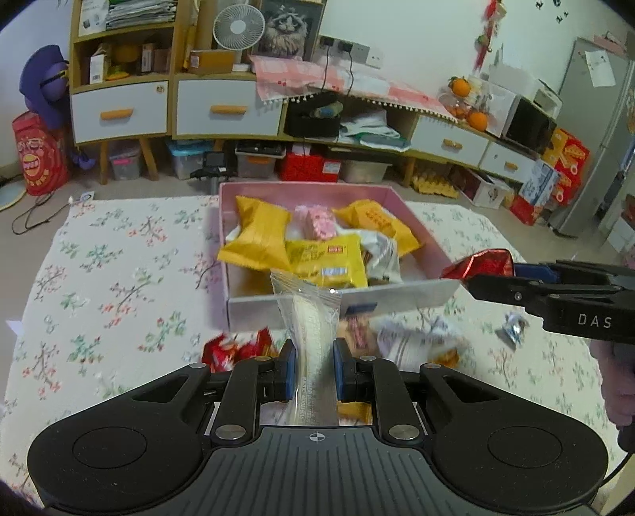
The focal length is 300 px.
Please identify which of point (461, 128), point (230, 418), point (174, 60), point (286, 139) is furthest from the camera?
point (461, 128)

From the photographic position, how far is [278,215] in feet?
1.030

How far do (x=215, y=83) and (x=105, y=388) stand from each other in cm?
93.3

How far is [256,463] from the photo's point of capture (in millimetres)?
48

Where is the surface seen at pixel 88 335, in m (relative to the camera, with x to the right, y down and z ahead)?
(-0.217, 0.057, 0.213)

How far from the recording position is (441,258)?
338 mm

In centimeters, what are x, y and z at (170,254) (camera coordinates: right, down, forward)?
(-17.1, -2.3, 31.0)

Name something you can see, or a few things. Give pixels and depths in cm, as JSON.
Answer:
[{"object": "table", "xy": [99, 278], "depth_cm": 26.1}, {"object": "pink box", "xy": [412, 293], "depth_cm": 29.6}]

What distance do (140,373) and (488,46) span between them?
1854 millimetres

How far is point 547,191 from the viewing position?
1354 millimetres

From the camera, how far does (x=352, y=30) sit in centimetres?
94.6

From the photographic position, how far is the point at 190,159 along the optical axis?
0.963 metres

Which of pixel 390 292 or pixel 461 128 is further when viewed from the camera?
pixel 461 128

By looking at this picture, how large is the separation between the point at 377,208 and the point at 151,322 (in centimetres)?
29.8

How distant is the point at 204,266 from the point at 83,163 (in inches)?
38.75

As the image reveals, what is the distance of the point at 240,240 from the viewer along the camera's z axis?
0.265 metres

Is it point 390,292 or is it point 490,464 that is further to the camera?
point 390,292

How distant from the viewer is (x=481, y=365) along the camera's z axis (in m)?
0.284
